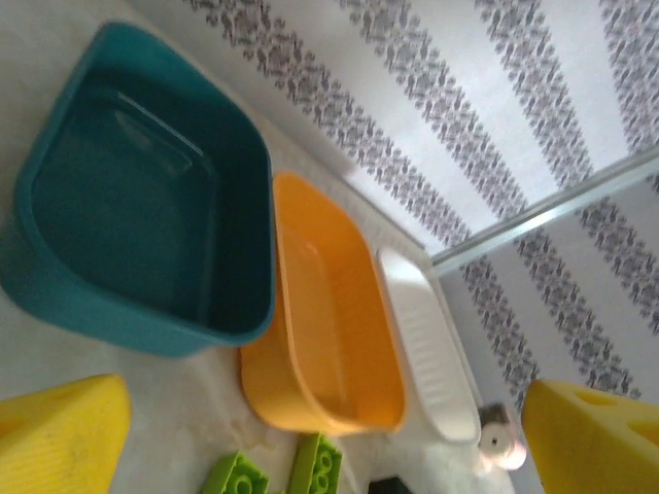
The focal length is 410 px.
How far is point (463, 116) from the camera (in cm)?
66.5
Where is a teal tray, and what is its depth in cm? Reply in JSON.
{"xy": [103, 309], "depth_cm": 19.6}
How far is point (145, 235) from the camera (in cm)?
30.4
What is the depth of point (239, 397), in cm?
30.6
